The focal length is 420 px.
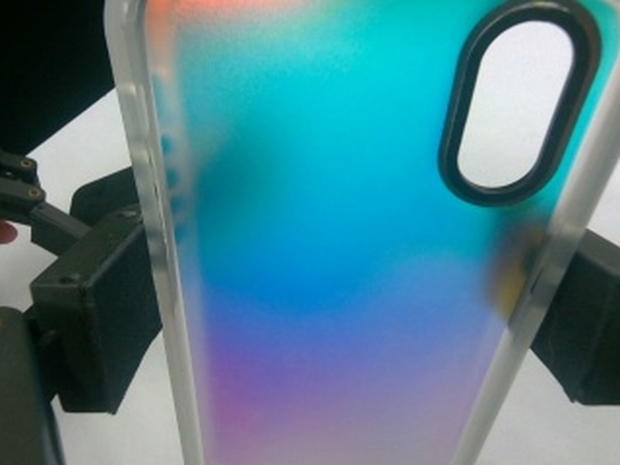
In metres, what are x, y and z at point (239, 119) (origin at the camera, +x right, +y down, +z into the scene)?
(-0.011, -0.018, 0.067)

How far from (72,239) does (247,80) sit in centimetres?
17.2

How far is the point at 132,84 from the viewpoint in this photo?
0.209ft

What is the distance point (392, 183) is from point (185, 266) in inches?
1.64

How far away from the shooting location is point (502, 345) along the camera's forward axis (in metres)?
0.090

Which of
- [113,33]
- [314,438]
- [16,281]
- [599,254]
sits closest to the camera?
[113,33]

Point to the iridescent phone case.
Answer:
[343, 241]

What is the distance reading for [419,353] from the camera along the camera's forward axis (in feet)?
0.298

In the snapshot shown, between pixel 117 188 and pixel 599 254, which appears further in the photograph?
pixel 117 188

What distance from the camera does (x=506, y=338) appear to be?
8.9 centimetres

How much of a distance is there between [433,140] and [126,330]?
0.065m

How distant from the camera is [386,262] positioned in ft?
0.262

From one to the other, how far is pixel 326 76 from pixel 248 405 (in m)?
0.076

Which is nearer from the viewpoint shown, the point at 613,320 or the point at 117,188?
the point at 613,320

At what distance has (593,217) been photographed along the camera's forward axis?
213 millimetres

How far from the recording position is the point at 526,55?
0.972 ft

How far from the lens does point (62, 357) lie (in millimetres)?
71

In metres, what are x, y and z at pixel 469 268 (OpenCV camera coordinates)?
(0.030, 0.007, 0.080)
